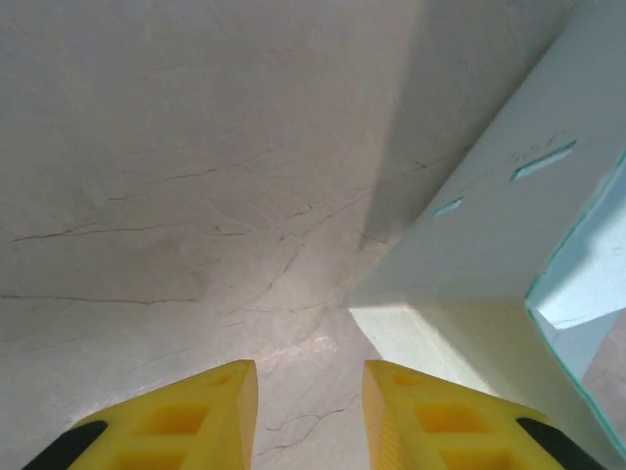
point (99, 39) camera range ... 0.112 m
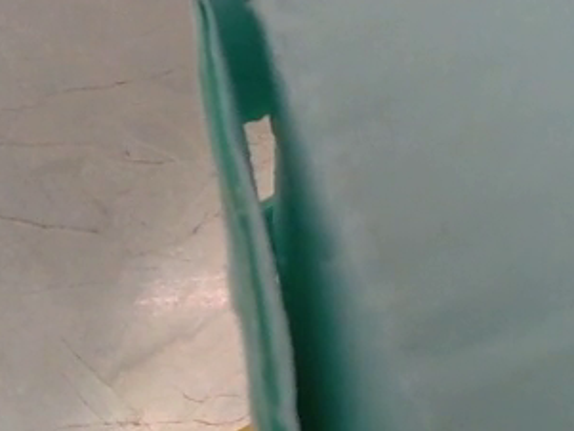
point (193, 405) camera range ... 0.245 m
